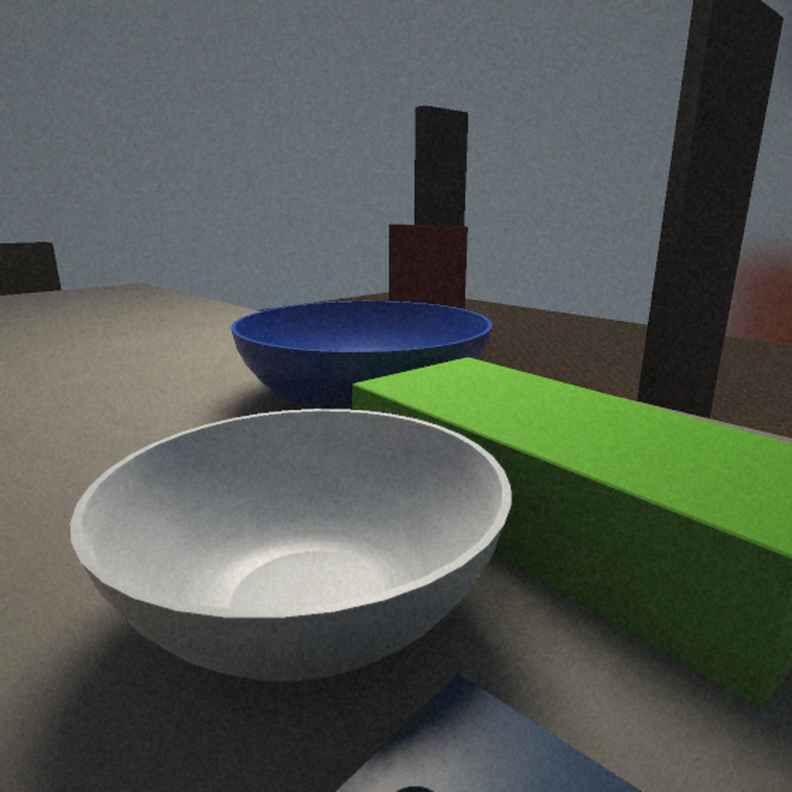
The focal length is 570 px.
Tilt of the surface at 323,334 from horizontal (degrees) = 59
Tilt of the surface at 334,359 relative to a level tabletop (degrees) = 81
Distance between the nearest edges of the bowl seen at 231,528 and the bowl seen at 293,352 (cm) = 7.8
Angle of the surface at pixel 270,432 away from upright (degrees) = 15
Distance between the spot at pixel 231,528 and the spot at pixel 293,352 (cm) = 13.7
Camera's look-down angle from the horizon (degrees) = 18
